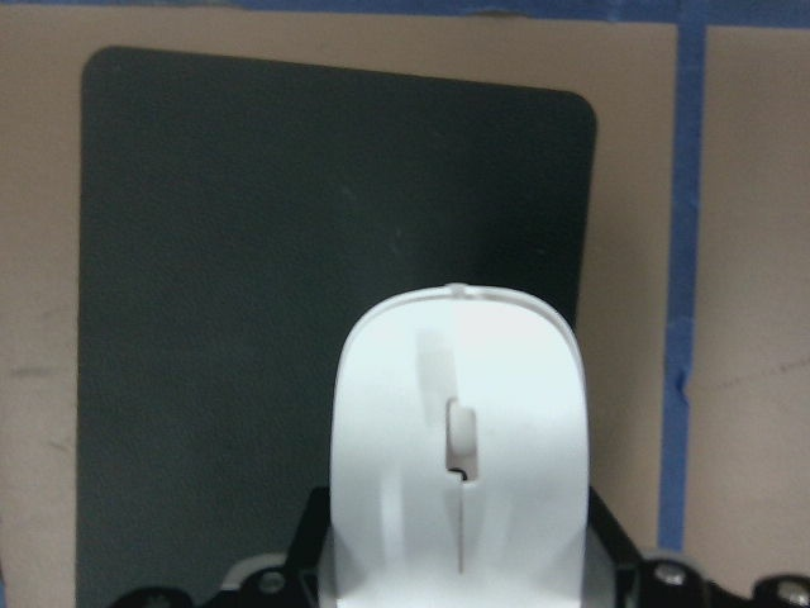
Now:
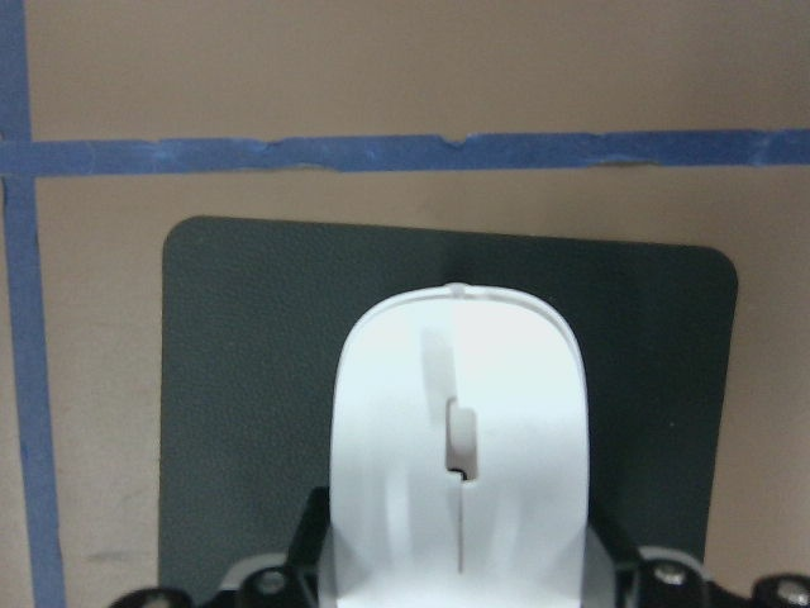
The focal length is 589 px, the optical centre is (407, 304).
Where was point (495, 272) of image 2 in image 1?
[386, 108]
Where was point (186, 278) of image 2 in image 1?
[102, 104]
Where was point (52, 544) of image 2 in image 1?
out of view
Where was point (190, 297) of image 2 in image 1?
[106, 122]
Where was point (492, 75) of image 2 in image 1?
out of view
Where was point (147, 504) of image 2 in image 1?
[63, 320]
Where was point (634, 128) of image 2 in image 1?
out of view
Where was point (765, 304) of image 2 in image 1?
[619, 145]
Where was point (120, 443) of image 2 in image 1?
[38, 261]
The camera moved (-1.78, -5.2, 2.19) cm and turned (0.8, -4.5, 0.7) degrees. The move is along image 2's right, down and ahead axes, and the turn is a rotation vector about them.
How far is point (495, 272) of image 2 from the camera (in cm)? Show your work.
In image 1: (386, 108)
Lens distortion: small
Corrected for the turn = (386, 108) rotated by (-0.8, 4.5, -0.7) degrees = (430, 117)
Disparity in y = 117 - 272 = -155 px
Pixels from centre = 117 - 304 = -187 px
Depth = (focal length × move down - pixels from centre × move ahead) / disparity = (589 × (-5.2) - (-187) × 2.19) / (-155) = (-3062.8 - (-409.53)) / (-155) = -2653.27 / (-155) = 17.1 cm
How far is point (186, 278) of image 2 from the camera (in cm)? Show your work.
In image 1: (102, 104)
Lens distortion: small
Corrected for the turn = (102, 104) rotated by (-0.8, 4.5, -0.7) degrees = (157, 123)
Disparity in y = 123 - 278 = -155 px
Pixels from centre = 123 - 304 = -181 px
Depth = (focal length × move down - pixels from centre × move ahead) / disparity = (589 × (-5.2) - (-181) × 2.19) / (-155) = (-3062.8 - (-396.39)) / (-155) = -2666.41 / (-155) = 17.2 cm
